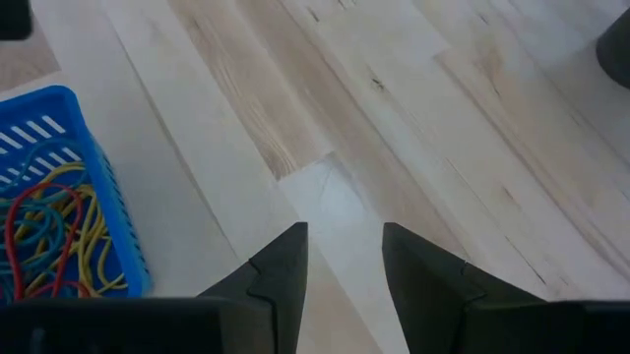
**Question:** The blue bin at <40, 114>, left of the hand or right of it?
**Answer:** Left.

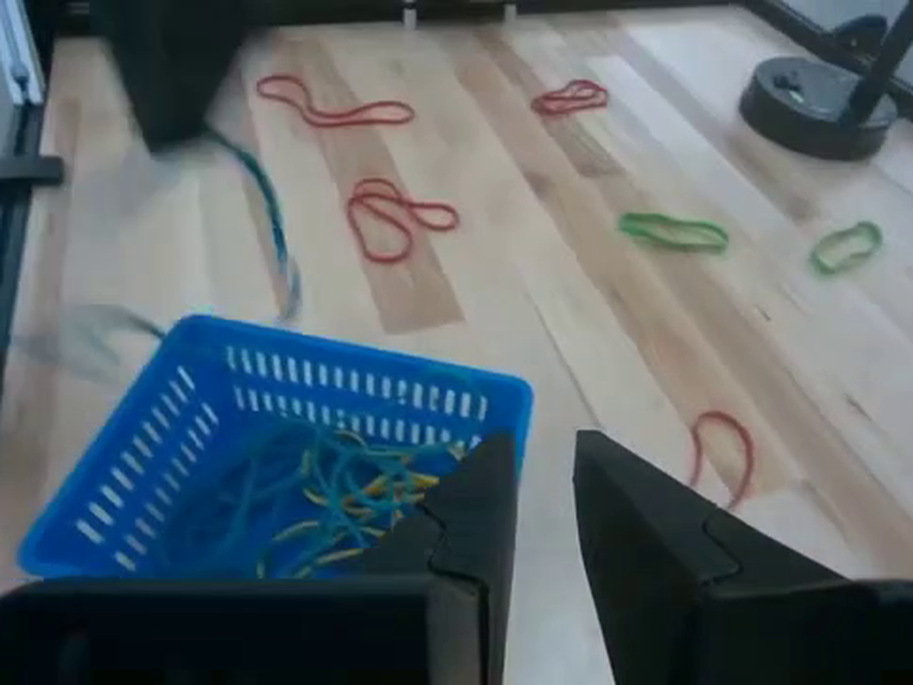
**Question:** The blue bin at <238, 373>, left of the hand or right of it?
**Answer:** Left.

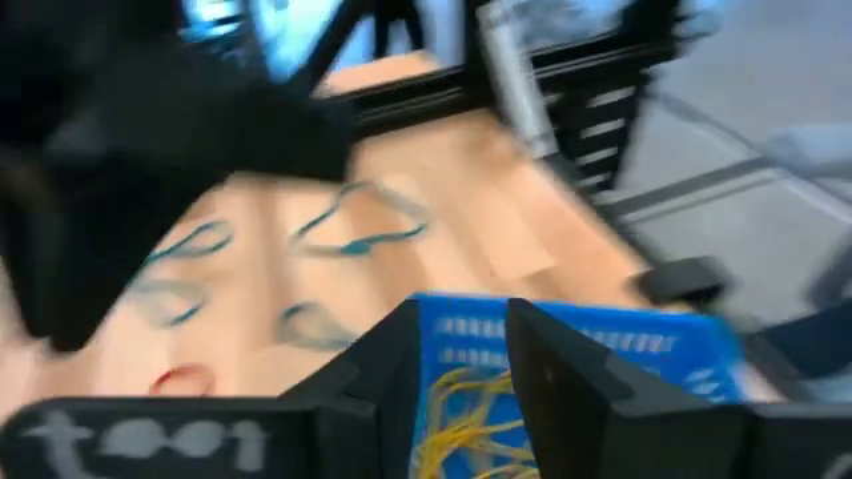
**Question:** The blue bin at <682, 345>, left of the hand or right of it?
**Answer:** Right.

